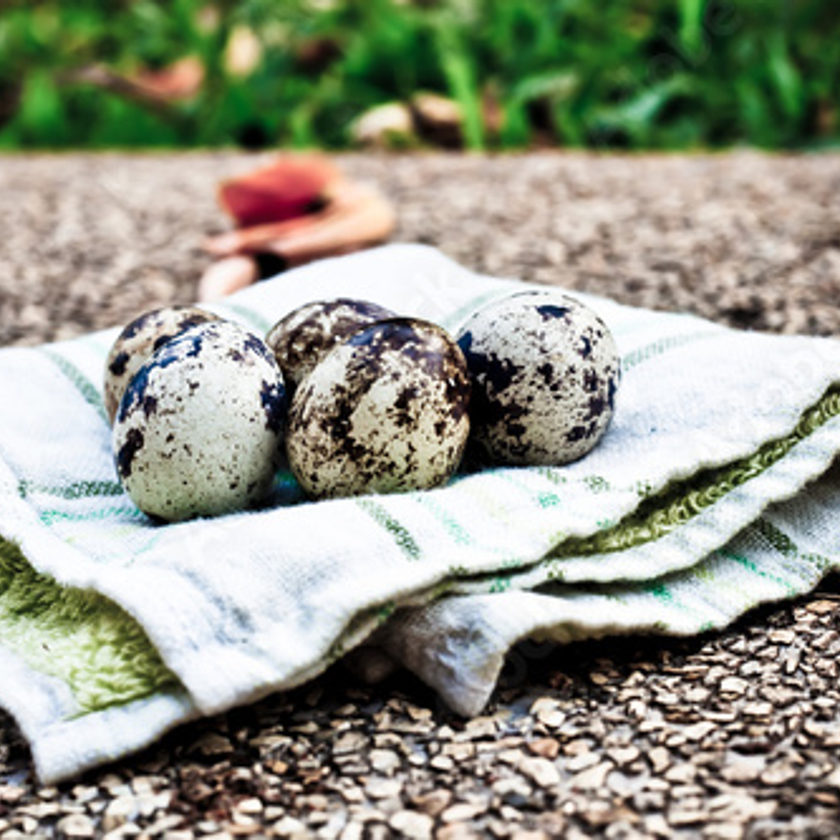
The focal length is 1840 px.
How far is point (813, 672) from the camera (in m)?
0.262
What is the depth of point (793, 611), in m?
0.277
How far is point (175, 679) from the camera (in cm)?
25.1
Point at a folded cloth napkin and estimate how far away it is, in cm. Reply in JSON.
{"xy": [361, 568], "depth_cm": 25.6}
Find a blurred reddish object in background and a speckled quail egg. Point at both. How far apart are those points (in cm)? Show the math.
Blurred reddish object in background: at (291, 220), depth ≈ 46.6 cm
Speckled quail egg: at (200, 425), depth ≈ 27.4 cm
Gap across the image ≈ 5.2 cm
Depth gap = 46.6 − 27.4 = 19.2 cm
Distance = √(gap across the image² + depth gap²) = √(5.2² + 19.2²) = 19.9 cm
